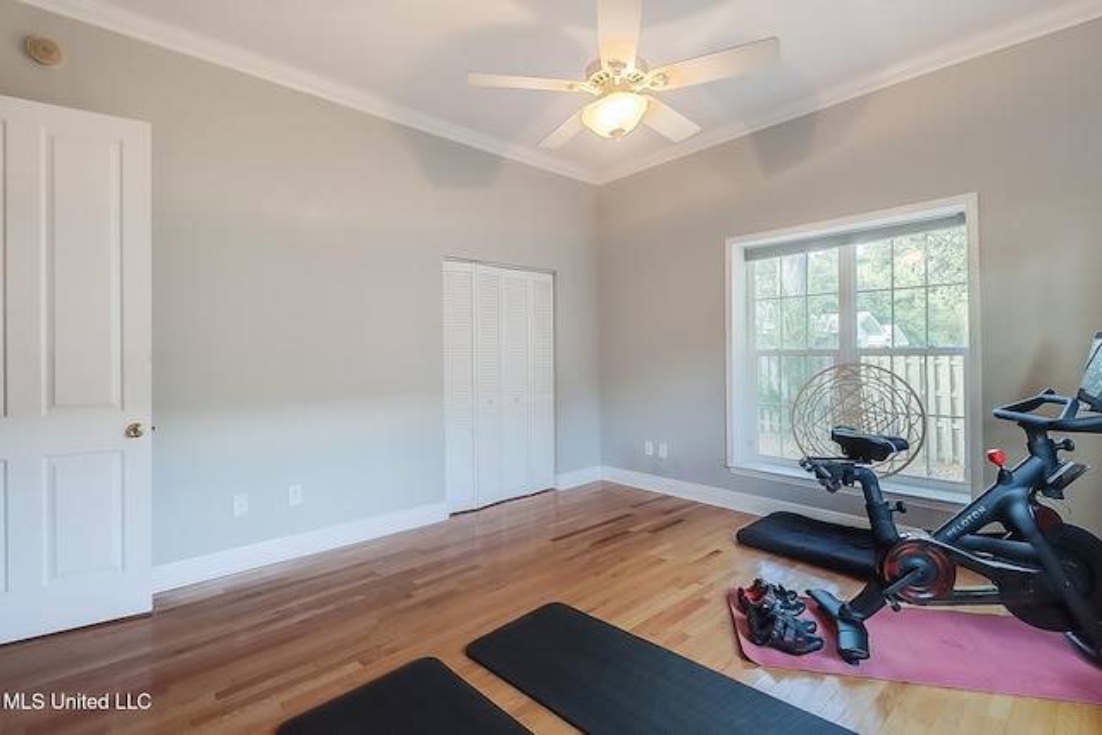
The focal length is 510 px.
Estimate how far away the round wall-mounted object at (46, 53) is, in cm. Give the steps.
Endpoints: (24, 44), (64, 59)
True span ≈ 19.3 cm
Span in pixels = √((64 - 24)² + (59 - 44)²) = 43 px
Depth = focal length × true span / span in pixels = 510 × 19.3 / 43 = 228.9 cm
